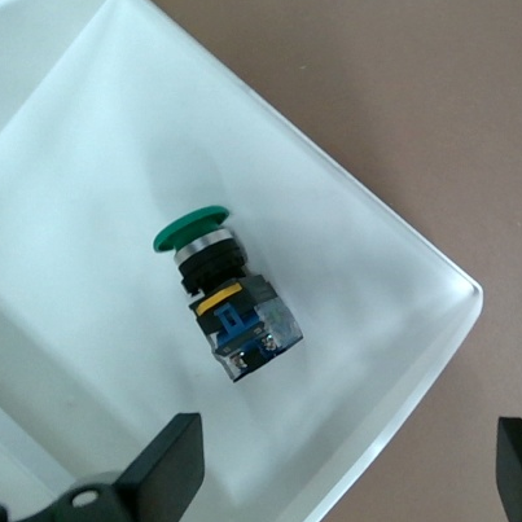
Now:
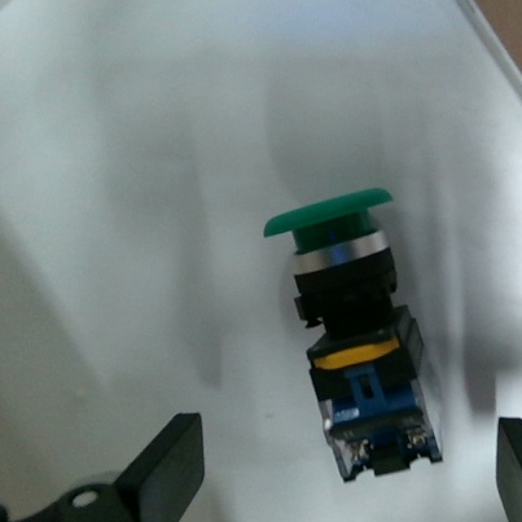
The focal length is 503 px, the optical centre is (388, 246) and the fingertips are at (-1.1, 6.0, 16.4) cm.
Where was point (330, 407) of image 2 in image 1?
[215, 338]
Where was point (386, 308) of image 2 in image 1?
[239, 273]
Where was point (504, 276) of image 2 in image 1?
[316, 240]
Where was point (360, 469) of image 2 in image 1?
[245, 374]
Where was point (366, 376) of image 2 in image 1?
[228, 311]
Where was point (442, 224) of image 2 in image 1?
[271, 219]
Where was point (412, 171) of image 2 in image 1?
[244, 192]
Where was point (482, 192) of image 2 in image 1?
[287, 193]
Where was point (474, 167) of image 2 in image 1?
[278, 180]
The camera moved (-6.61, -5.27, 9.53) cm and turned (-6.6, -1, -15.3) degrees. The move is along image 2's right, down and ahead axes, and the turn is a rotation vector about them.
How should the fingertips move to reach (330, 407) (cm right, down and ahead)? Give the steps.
Same point in image 1: (215, 338)
Lens distortion: small
Without the rotation = (215, 338) rotated by (6.6, 1, 15.3) degrees = (216, 233)
Parallax in y = 233 − 407 = -174 px
Pixels from centre = 233 − 246 = -13 px
Depth = (focal length × move down − pixels from centre × move ahead) / parallax = (503 × (-5.27) − (-13) × 9.53) / (-174) = (-2650.81 − (-123.89)) / (-174) = -2526.92 / (-174) = 14.5 cm
Right of the camera = (x − centre x) × depth / focal length = (330 − 388) × 14.5 / 503 = -1.7 cm
Down from the camera = (y − centre y) × depth / focal length = (407 − 246) × 14.5 / 503 = 4.6 cm
Offset = (right, down, depth) − fingertips = (-1.7, 4.6, 14.5) − (-1.1, 6.0, 16.4) = (-0.6, -1.4, -1.9) cm
Would the fingertips close on that exact spot? maybe
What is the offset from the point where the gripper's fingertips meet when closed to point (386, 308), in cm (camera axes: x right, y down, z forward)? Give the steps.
Same point in image 1: (239, 273)
Lens distortion: small
Without the rotation = (239, 273) rotated by (6.6, 1, 15.3) degrees = (254, 177)
Parallax in x = 254 − 386 = -132 px
Pixels from centre = 254 − 388 = -134 px
Depth = (focal length × move right − pixels from centre × move ahead) / parallax = (503 × (-6.61) − (-134) × 9.53) / (-132) = (-3324.83 − (-1277.02)) / (-132) = -2047.81 / (-132) = 15.5 cm
Right of the camera = (x − centre x) × depth / focal length = (386 − 388) × 15.5 / 503 = -0.1 cm
Down from the camera = (y − centre y) × depth / focal length = (308 − 246) × 15.5 / 503 = 1.9 cm
Offset = (right, down, depth) − fingertips = (-0.1, 1.9, 15.5) − (-1.1, 6.0, 16.4) = (1.0, -4.1, -0.9) cm
Would the fingertips close on that exact spot? no
